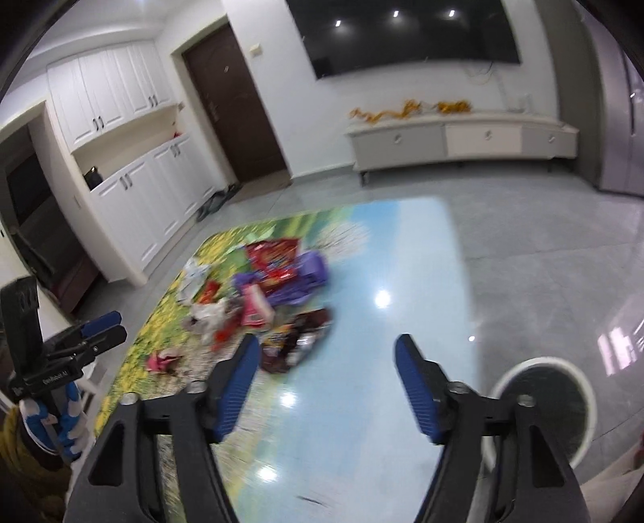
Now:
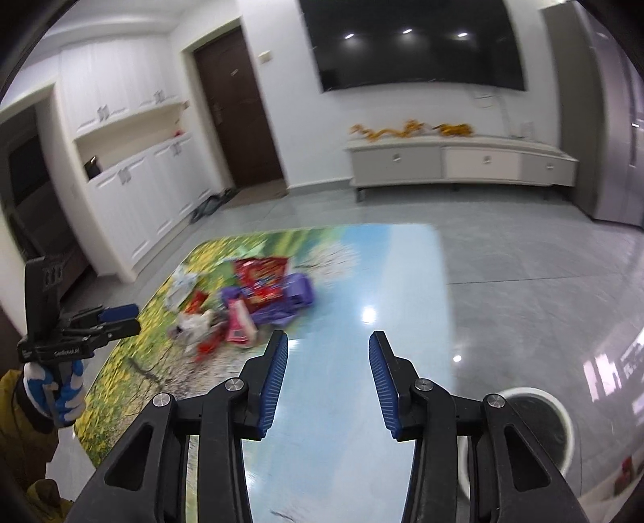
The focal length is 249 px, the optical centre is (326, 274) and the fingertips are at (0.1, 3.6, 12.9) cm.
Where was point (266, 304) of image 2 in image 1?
[281, 285]
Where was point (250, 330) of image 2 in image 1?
[266, 313]
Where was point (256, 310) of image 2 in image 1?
[271, 292]
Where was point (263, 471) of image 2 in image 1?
[289, 455]
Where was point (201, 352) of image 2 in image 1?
[218, 340]
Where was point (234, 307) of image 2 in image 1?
[248, 292]
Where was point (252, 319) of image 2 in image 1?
[269, 302]
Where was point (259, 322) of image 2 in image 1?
[275, 304]
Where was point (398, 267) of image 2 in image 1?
[410, 241]
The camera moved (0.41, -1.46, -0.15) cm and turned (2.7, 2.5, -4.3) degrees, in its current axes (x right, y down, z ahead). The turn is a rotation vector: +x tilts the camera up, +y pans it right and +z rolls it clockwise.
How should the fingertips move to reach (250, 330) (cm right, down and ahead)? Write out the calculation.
In image 1: (266, 313)
Lens distortion: small
Without the rotation = (266, 313) rotated by (-2.7, -2.5, 4.3) degrees = (251, 321)
Parallax in y = 321 - 330 = -9 px, too small to triangulate
Depth: about 30.4 cm
Right of the camera: about -9.9 cm
Down from the camera: about 7.3 cm
From the fingertips = (right, down, depth) - fingertips = (-9.9, 7.3, 30.4) - (0.1, 3.6, 12.9) = (-10.0, 3.7, 17.5) cm
Is that point where the fingertips would close? no
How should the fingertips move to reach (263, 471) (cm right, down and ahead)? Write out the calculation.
In image 1: (289, 455)
Lens distortion: too large to triangulate
Depth: about 17.7 cm
Right of the camera: about -6.1 cm
Down from the camera: about 18.9 cm
From the fingertips = (right, down, depth) - fingertips = (-6.1, 18.9, 17.7) - (0.1, 3.6, 12.9) = (-6.2, 15.3, 4.8) cm
Is that point where the fingertips would close? no
